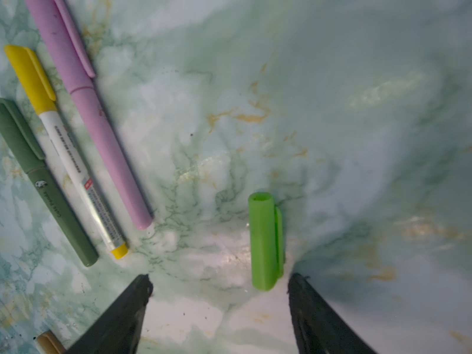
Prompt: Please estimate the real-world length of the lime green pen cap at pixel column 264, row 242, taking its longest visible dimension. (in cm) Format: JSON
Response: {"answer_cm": 4.2}

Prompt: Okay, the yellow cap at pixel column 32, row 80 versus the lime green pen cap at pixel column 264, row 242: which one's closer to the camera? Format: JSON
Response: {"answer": "lime green pen cap"}

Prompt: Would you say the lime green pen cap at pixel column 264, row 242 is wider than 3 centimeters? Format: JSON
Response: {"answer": false}

